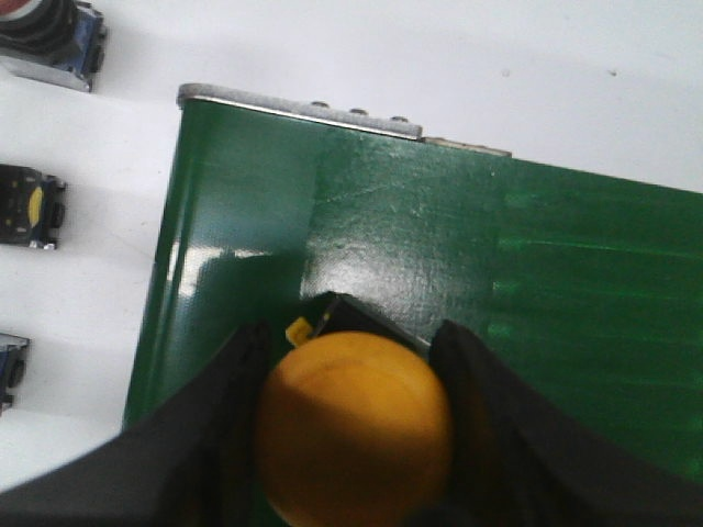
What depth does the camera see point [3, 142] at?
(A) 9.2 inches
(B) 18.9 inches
(A)
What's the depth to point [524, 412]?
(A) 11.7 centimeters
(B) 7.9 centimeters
(B)
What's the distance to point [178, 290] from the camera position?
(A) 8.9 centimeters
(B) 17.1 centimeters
(B)
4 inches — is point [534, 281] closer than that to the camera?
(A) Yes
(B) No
(B)
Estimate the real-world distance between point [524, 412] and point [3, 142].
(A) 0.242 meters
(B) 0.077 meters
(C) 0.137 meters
(A)
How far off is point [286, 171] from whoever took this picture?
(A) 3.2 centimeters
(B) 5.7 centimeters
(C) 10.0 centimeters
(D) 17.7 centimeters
(D)
